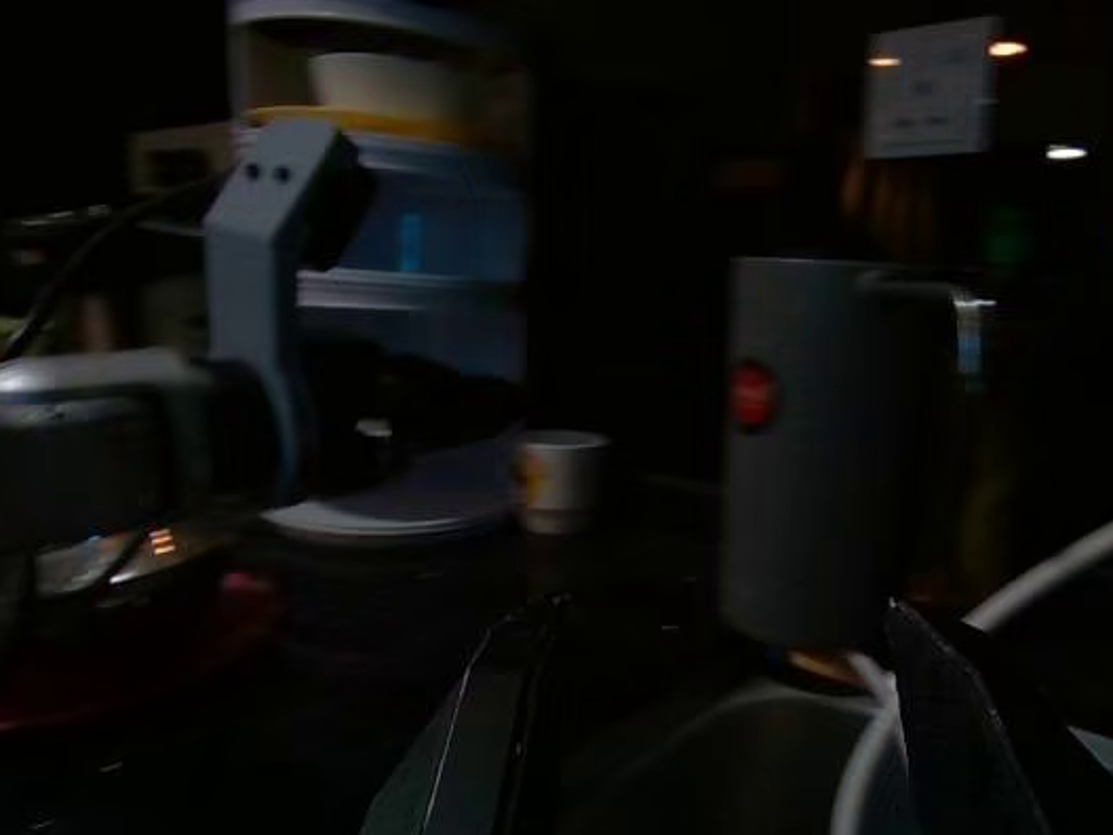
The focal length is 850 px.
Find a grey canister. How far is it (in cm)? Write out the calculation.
Position in the image: (842, 348)
Endpoints: (831, 649), (844, 261)
Size in pixels = √((844 - 831)² + (649 - 261)²) = 388 px
Actual size ≈ 23.6 cm
Distance = focal length × actual size / size in pixels = 850 × 23.6 / 388 = 51.7 cm
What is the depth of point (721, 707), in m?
0.524
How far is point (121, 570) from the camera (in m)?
0.398
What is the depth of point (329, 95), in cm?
64.1
